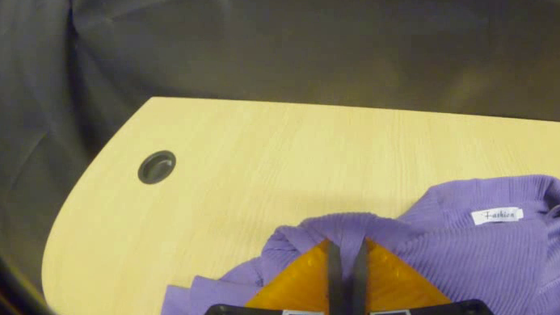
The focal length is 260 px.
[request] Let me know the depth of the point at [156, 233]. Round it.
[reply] About 24 cm.
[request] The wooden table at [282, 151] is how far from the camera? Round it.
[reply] Depth: 30 cm.
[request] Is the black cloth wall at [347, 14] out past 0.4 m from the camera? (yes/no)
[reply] No
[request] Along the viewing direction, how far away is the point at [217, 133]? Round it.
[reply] 34 cm or so.
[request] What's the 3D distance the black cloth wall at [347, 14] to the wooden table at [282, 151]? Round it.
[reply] About 19 cm, straight-line.
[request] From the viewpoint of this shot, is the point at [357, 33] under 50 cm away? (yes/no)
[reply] Yes
